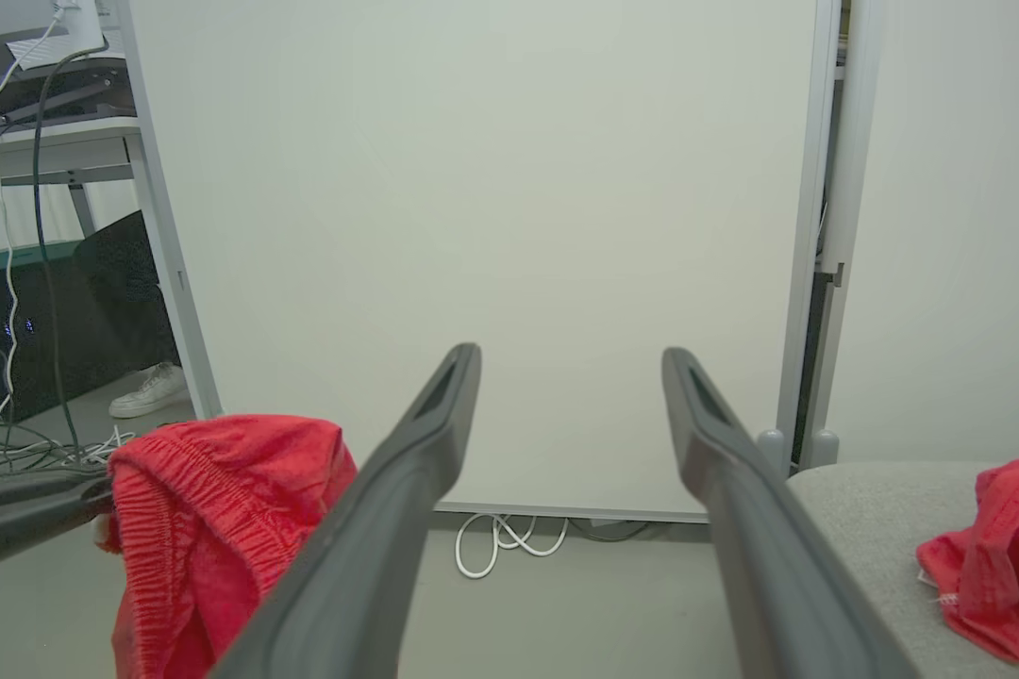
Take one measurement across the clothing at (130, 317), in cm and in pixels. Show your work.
Real span ≈ 43.4 cm
Edges: (105, 227), (144, 367)
Span in the image = √((144 − 105)² + (367 − 227)²) = 145 px
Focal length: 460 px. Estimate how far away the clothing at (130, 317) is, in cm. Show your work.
Distance from the camera = focal length × real span ÷ span in the image = 460 × 43.4 ÷ 145 = 137.7 cm
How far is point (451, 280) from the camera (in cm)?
70.1
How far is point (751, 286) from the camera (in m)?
0.653
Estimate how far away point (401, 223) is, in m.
0.681
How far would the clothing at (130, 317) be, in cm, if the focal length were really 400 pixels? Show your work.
Distance from the camera = focal length × real span ÷ span in the image = 400 × 43.4 ÷ 145 = 119.7 cm
